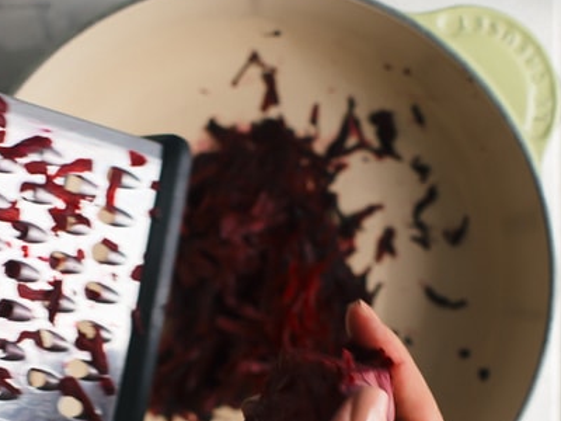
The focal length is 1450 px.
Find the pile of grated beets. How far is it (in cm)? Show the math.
Pixel: (261, 261)
Opposite edges: (190, 420), (348, 110)
Size in pixels = √((348 − 190)² + (420 − 110)²) = 348 px
Actual size ≈ 13.1 cm
Depth = focal length × actual size / size in pixels = 1450 × 13.1 / 348 = 54.6 cm
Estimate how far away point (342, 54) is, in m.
0.553
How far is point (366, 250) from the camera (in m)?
0.565
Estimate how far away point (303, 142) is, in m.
0.560
